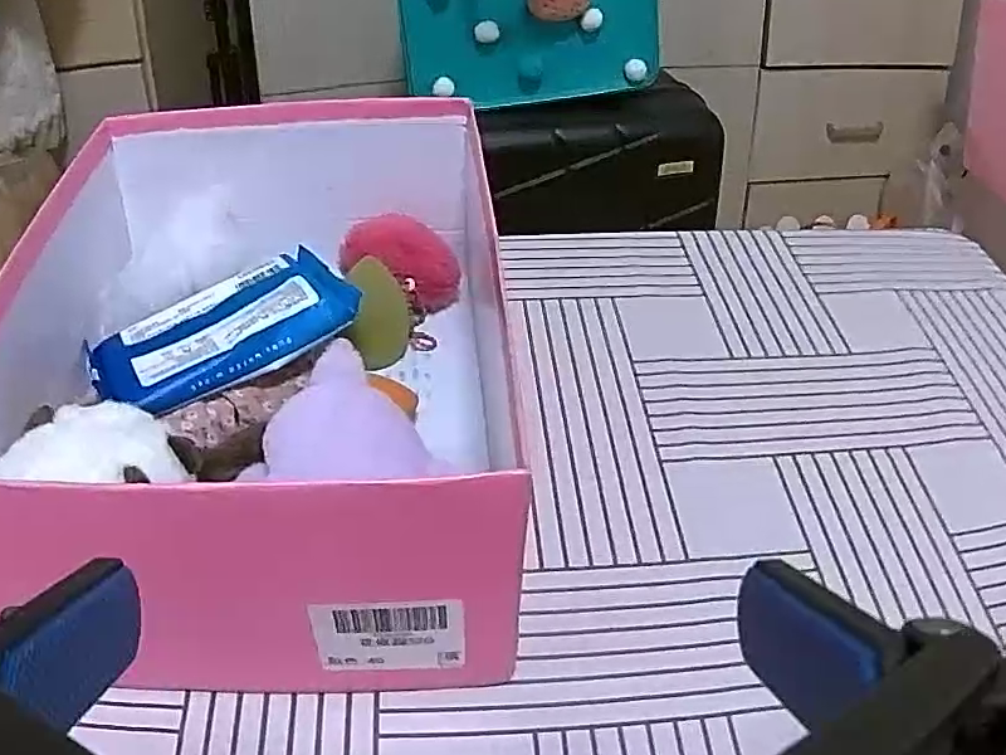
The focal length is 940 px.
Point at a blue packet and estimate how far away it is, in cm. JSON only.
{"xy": [262, 318], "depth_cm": 41.4}
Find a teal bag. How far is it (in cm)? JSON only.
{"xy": [519, 6], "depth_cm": 97.4}
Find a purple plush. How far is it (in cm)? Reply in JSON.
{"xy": [338, 432], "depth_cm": 36.0}
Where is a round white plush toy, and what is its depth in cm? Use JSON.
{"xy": [87, 443], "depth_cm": 32.2}
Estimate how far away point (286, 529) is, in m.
0.263
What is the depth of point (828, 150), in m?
1.314
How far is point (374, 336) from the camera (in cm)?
46.2
